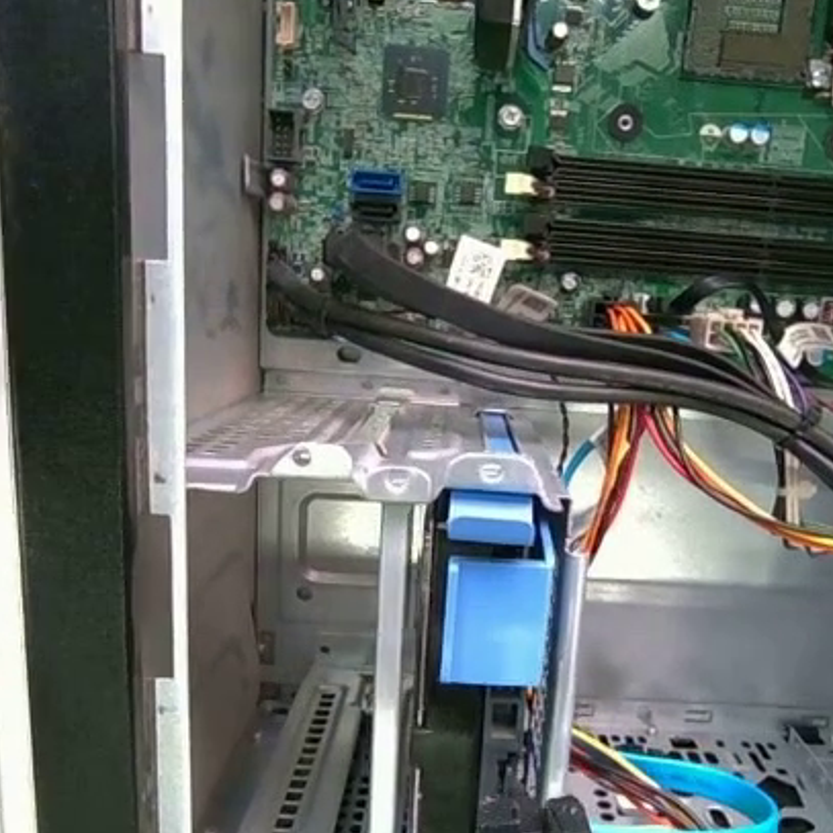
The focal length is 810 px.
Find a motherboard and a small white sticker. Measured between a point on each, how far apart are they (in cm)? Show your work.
Motherboard: at (639, 142), depth: about 27.5 cm
Small white sticker: at (479, 260), depth: about 21.7 cm
Offset across the image: about 7.9 cm
Depth offset = 27.5 - 21.7 = 5.8 cm
Total distance = sqrt(offset across the image^2 + depth offset^2) = sqrt(7.9^2 + 5.8^2) = 9.8 cm
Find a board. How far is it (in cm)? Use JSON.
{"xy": [348, 50], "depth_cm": 26.6}
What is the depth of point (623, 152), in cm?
27.5
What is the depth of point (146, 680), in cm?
15.2
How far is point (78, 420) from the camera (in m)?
0.136
